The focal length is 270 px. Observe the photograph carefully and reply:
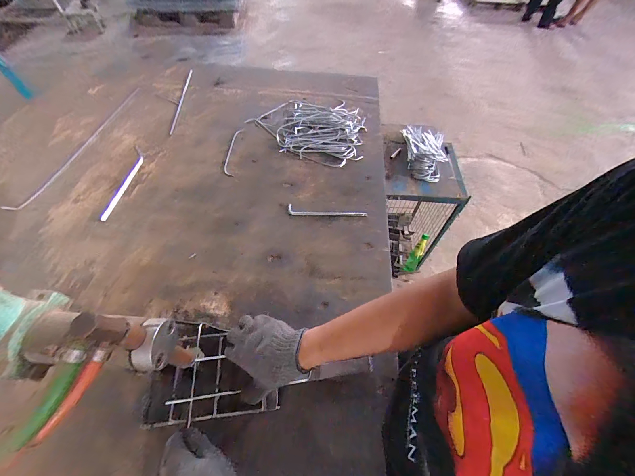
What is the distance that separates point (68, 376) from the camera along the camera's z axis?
0.249m

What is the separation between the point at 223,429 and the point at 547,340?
466 millimetres

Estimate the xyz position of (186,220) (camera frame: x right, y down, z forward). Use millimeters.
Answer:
(-334, -45, 690)

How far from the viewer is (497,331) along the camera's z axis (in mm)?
221

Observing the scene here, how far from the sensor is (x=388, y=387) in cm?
49.4

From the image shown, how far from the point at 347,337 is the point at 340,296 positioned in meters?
0.200

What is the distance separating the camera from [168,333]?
13.59 inches

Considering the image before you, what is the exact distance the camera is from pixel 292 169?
80.4 centimetres

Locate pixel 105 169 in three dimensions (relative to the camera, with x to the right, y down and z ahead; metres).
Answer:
(-0.611, -0.197, 0.779)

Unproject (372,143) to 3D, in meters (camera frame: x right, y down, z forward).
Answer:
(0.184, -0.318, 0.903)

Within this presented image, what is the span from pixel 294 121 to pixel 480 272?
751 millimetres

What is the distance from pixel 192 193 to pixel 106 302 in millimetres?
324

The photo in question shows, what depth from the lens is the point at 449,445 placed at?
0.257m

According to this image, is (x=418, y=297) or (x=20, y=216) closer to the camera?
(x=418, y=297)

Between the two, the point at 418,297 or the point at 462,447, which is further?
the point at 418,297

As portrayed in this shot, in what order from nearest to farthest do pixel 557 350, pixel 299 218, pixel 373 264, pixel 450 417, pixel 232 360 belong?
1. pixel 557 350
2. pixel 450 417
3. pixel 232 360
4. pixel 373 264
5. pixel 299 218

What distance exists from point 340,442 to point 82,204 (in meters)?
0.816

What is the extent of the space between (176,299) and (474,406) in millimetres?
559

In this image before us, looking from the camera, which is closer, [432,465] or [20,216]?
[432,465]

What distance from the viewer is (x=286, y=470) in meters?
0.432

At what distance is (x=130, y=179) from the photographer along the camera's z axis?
0.751m

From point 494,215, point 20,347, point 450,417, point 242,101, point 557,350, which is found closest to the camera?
point 557,350

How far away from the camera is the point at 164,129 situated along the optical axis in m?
0.867
